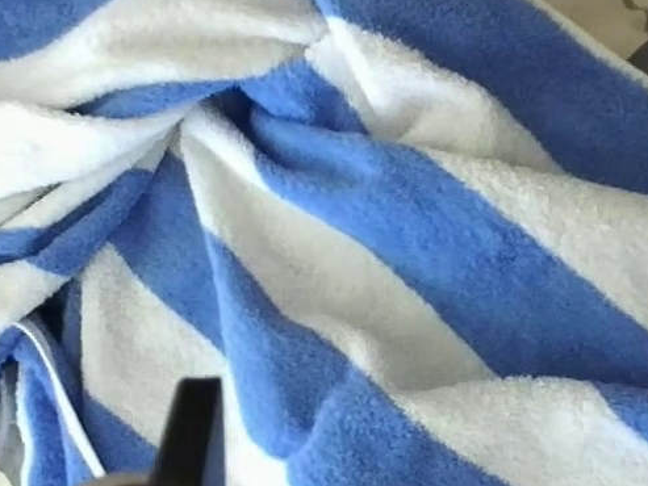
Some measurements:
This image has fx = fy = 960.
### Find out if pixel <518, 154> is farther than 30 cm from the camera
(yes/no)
yes

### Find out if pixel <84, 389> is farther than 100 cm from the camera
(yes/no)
no

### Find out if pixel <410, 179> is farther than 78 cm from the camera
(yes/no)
no

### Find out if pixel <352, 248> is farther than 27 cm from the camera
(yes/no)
yes

